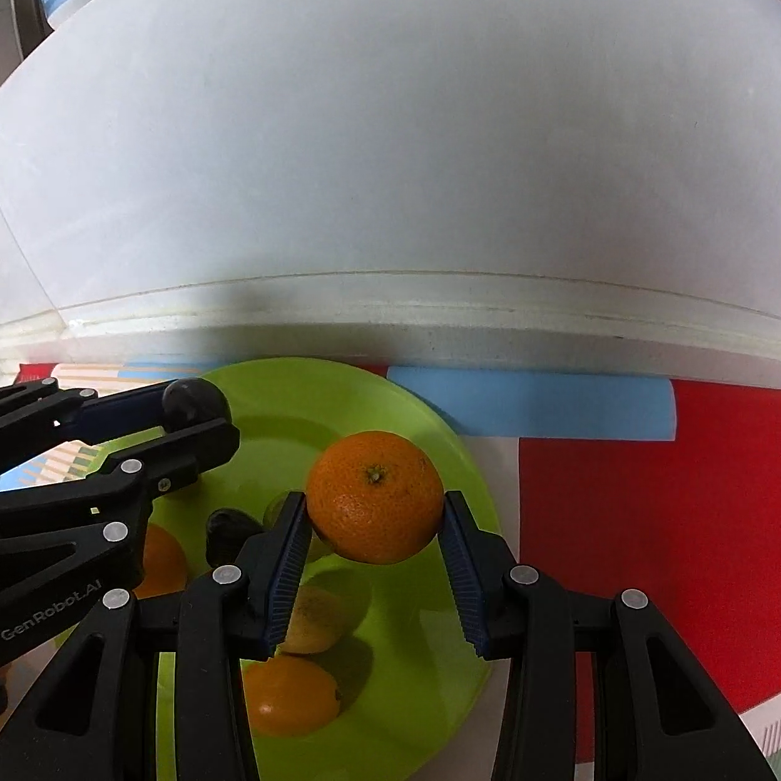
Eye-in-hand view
**How much is the width of the orange near (373, 488) (centimeters)? Just the number.**
4.0

**What distance separates the orange near (373, 488) from the camera (centimeters)? Just the number.**
10.2

